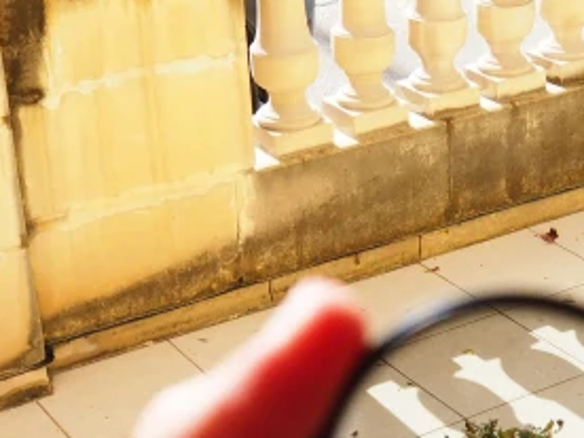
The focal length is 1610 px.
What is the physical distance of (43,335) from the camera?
18.2 feet

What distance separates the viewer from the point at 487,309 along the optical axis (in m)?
1.38

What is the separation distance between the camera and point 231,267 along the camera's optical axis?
5869 mm

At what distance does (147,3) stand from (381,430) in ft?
11.8

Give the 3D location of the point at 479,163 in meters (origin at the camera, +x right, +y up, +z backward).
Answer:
(0.74, 0.22, -6.30)

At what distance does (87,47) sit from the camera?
17.4ft

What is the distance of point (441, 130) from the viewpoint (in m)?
6.14

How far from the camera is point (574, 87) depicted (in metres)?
6.46

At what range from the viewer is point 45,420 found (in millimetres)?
5372

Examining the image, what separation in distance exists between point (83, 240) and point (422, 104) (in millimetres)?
1453

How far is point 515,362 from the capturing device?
2.45 m

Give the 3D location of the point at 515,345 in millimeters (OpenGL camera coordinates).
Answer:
(293, -167, -2093)

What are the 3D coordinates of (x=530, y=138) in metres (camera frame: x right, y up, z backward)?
(0.95, 0.32, -6.39)

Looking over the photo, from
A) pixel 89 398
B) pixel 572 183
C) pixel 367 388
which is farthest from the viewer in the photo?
pixel 572 183

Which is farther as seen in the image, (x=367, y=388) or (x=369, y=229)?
(x=369, y=229)

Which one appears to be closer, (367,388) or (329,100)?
(367,388)

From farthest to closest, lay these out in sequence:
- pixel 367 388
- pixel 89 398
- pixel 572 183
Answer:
pixel 572 183
pixel 89 398
pixel 367 388

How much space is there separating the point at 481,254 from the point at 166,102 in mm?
1506

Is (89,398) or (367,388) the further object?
(89,398)

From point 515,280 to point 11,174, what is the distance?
195cm

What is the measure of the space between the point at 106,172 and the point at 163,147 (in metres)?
0.22

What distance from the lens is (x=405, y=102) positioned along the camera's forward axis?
20.1 feet

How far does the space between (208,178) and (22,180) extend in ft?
2.19
